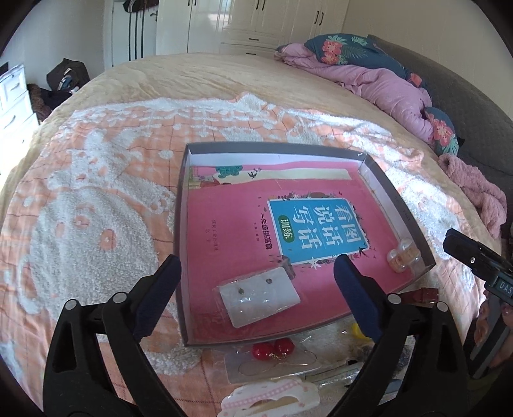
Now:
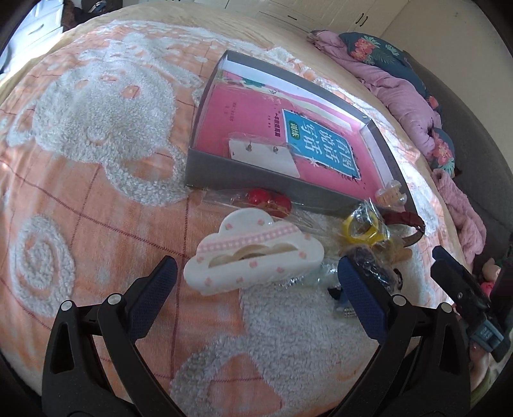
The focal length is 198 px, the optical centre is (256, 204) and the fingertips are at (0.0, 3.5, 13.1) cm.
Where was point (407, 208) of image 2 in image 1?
[423, 259]
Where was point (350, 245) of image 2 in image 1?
[360, 345]
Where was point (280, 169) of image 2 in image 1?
[278, 302]
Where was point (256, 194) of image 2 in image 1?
[259, 349]
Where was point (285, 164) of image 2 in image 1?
[283, 293]
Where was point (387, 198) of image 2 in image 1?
[400, 258]
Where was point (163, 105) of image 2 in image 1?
[143, 253]
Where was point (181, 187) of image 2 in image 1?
[191, 351]
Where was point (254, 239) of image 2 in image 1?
[262, 396]
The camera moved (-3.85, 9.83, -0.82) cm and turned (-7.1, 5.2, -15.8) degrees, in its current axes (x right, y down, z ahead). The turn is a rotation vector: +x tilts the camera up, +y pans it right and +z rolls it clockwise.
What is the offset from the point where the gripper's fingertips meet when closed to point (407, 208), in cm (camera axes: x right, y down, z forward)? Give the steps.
Match in image 1: (423, 259)
Lens distortion: too large to triangulate
Depth: about 23.7 cm
Right of the camera: about 23.0 cm
Down from the camera: about 0.6 cm
From the fingertips = (right, down, depth) - fingertips = (23.0, 0.6, 23.7) - (0.0, 3.5, 13.1) = (23.0, -2.9, 10.6) cm
Between the fingers? no
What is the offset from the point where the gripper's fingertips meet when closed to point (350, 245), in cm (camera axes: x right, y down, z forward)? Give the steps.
Match in image 1: (360, 345)
Lens distortion: too large to triangulate
Depth: about 16.7 cm
Right of the camera: about 8.8 cm
Down from the camera: about 3.8 cm
From the fingertips = (right, down, depth) - fingertips = (8.8, 3.8, 16.7) - (0.0, 3.5, 13.1) = (8.8, 0.3, 3.6) cm
Between the fingers? no
